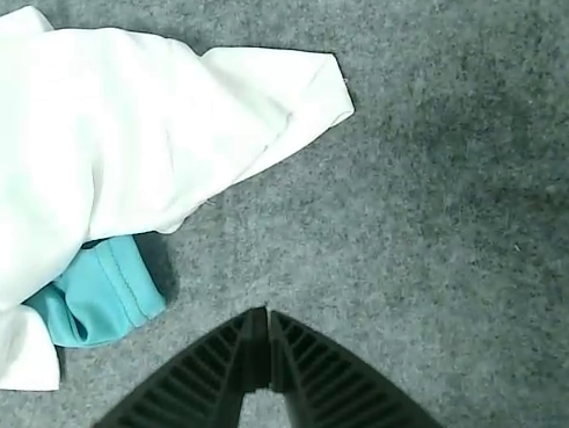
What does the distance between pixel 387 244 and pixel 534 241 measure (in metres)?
0.067

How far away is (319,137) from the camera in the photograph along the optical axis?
0.823ft

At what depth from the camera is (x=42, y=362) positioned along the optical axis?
258 mm

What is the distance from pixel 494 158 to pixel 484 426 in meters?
0.126

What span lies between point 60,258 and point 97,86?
0.249 feet

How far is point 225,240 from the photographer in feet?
0.839

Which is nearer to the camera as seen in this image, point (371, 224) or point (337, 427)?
point (337, 427)

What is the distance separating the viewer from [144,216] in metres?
0.239

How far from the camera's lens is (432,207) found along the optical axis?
245mm

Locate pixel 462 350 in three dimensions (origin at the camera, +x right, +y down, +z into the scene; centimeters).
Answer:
(8.4, 6.4, 24.3)

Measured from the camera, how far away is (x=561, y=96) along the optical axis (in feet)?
0.786

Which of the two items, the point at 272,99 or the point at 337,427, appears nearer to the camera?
the point at 337,427

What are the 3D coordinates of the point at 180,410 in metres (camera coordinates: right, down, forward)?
(-0.018, 0.034, 0.091)

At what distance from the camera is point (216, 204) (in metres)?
0.256

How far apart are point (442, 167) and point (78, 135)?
0.163 metres

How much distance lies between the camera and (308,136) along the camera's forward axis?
9.72 inches

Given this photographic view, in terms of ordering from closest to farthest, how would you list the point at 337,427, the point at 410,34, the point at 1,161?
1. the point at 337,427
2. the point at 1,161
3. the point at 410,34

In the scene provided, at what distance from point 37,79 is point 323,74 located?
0.125 m

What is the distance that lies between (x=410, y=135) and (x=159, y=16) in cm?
13.4

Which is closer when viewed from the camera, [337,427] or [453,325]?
[337,427]

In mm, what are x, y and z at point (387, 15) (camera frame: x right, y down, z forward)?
(48, -93, 248)

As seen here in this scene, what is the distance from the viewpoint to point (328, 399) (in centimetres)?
9.2

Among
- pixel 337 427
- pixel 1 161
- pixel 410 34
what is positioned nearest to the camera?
pixel 337 427
